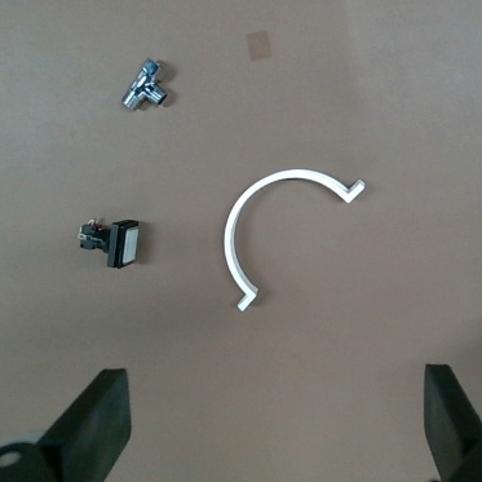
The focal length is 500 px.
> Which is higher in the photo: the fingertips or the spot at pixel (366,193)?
the spot at pixel (366,193)
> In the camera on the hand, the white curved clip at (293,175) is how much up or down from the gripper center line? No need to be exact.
4 centimetres up
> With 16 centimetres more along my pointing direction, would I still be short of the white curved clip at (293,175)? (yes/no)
yes
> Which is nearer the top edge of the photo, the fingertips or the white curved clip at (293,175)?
the white curved clip at (293,175)
